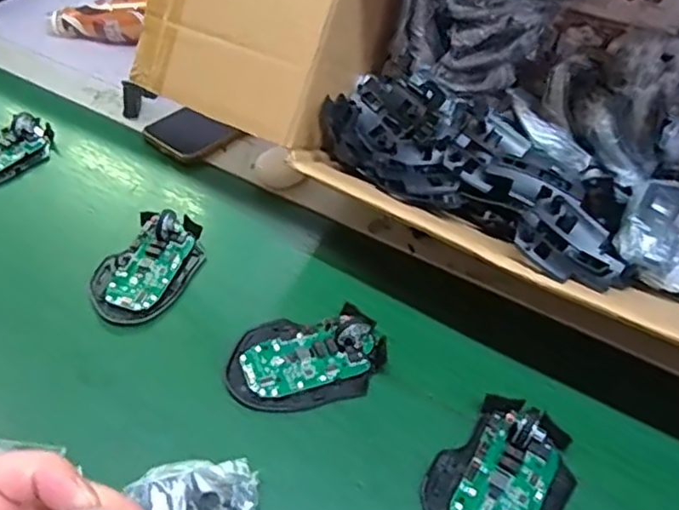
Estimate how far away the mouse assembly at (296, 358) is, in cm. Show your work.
Endpoints: (225, 380), (386, 342)
Actual size ≈ 12.0 cm
Apparent size = √((386 − 225)² + (380 − 342)²) = 165 px
Focal length ≈ 630 px
Distance from the camera = focal length × actual size / apparent size = 630 × 12.0 / 165 = 45.8 cm
